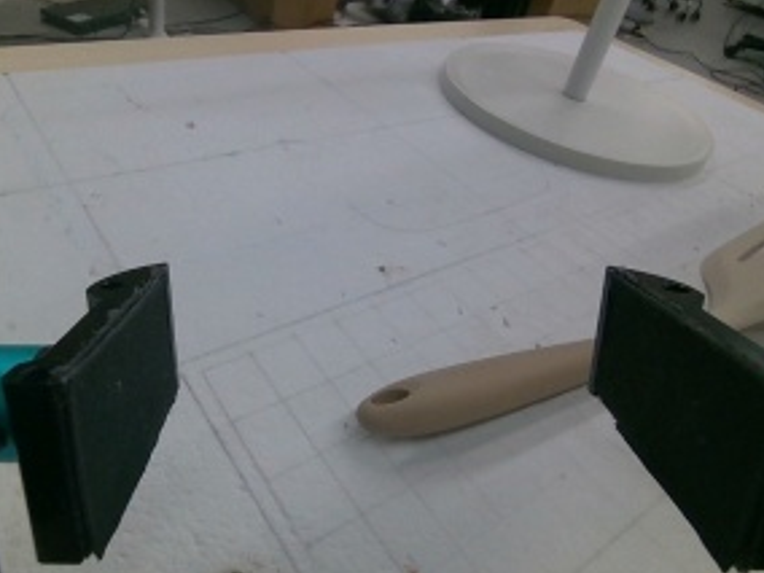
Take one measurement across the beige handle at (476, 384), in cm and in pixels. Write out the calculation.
Actual span ≈ 2.0 cm
Endpoints: (471, 361), (485, 419)
Span in pixels = √((485 - 471)² + (419 - 361)²) = 60 px
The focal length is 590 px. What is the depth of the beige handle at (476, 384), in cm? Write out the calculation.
Distance from the camera = focal length · actual span / span in pixels = 590 · 2.0 / 60 = 19.7 cm
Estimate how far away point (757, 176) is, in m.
0.42
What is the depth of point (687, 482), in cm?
7.9
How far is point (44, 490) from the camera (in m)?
0.07
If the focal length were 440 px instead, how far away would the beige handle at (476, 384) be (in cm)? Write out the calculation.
Distance from the camera = focal length · actual span / span in pixels = 440 · 2.0 / 60 = 14.7 cm
